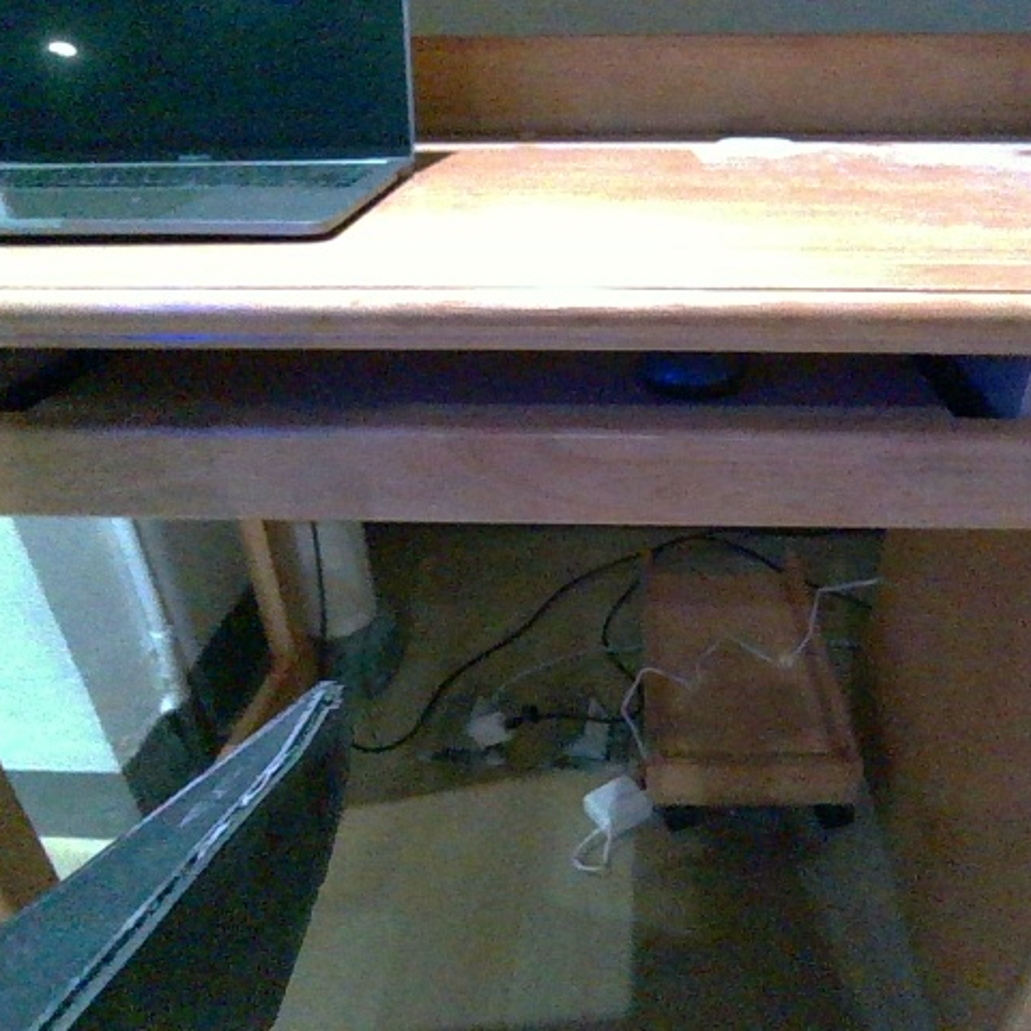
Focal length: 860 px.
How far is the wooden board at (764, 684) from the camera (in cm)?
102.2
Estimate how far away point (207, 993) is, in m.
0.073
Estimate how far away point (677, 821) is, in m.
1.001
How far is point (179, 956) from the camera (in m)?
0.068
